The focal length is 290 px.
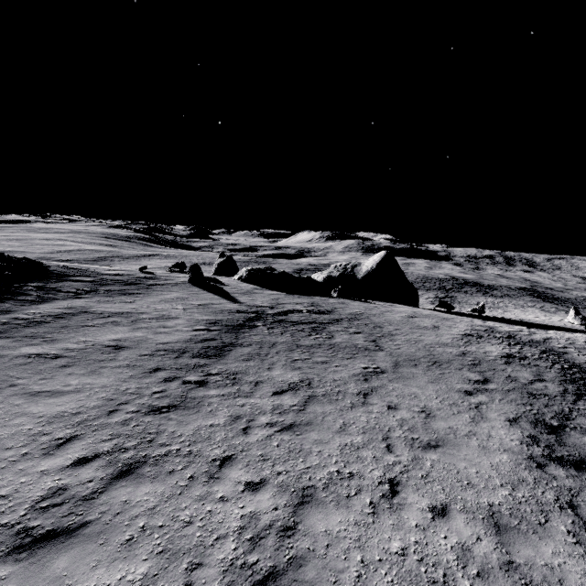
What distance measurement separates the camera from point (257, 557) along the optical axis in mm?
5195

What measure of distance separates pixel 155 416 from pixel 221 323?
8988 millimetres

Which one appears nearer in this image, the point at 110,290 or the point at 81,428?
the point at 81,428

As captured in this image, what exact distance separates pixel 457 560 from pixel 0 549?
8.04 meters

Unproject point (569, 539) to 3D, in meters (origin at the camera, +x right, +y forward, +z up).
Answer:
(5.66, 6.01, -5.06)

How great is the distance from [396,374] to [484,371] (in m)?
4.86

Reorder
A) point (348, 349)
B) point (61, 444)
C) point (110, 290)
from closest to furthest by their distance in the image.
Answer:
point (61, 444) → point (348, 349) → point (110, 290)

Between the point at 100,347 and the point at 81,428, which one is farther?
the point at 100,347

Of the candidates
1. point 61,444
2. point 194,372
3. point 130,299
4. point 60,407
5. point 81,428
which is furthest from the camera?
point 130,299

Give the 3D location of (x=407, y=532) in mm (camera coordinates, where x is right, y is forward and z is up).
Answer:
(2306, 5879, -4804)

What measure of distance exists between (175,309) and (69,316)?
5.61 metres

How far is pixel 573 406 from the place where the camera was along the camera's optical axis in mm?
11578

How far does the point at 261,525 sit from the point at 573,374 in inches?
682

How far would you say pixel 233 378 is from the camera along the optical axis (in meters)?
11.5

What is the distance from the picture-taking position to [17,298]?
58.1 feet

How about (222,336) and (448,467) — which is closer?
(448,467)

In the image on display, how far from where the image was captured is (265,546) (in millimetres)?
5391

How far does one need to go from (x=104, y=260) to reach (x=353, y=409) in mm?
77530

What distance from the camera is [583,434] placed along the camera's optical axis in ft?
32.1

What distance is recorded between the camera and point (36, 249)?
7619 centimetres

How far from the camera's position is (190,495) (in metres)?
6.29

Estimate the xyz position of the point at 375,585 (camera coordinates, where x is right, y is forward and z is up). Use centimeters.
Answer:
(139, 491, -490)

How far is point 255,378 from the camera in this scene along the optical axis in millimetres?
11672
